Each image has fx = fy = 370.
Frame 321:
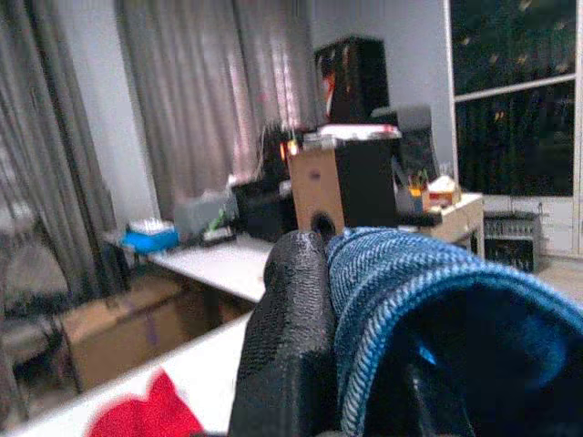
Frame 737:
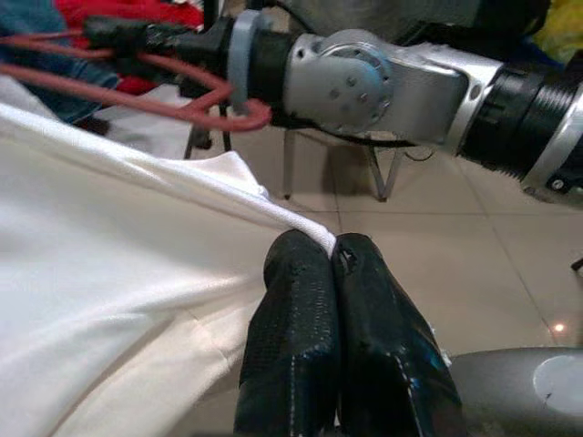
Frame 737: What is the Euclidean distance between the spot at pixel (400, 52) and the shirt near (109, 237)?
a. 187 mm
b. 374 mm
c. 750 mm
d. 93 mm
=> a.
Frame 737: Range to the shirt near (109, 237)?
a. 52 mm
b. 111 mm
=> b.
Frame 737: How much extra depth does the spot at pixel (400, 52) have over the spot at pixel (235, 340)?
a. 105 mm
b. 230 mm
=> a.
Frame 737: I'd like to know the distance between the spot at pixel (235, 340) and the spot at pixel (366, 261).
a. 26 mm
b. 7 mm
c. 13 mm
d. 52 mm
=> d.
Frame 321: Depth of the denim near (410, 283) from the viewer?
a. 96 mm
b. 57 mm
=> b.
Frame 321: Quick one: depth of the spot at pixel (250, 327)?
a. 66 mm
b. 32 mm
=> a.
